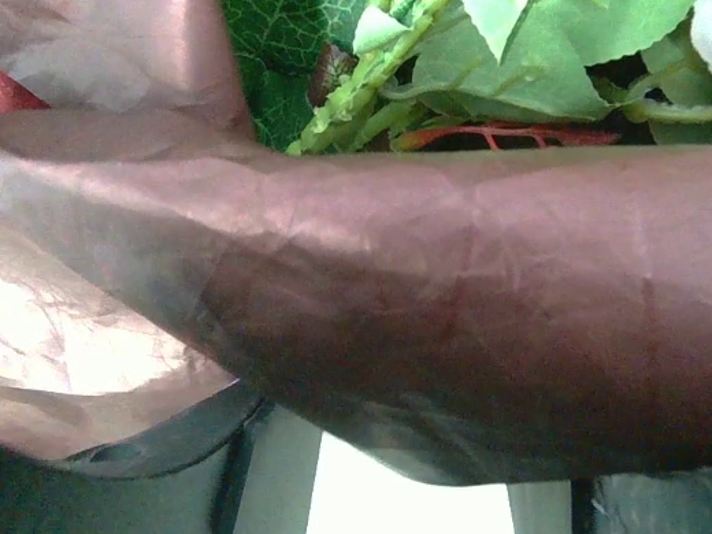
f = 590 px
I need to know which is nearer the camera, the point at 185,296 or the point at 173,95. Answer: the point at 185,296
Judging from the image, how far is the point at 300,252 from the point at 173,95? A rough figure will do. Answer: ~2 in
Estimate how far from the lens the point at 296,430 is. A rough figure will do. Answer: ~4 in
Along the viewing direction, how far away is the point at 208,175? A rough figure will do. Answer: ~3 in
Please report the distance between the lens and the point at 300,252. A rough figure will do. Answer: ~3 in
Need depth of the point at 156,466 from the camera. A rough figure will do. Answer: ~3 in
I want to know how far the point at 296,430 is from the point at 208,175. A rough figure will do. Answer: ~2 in
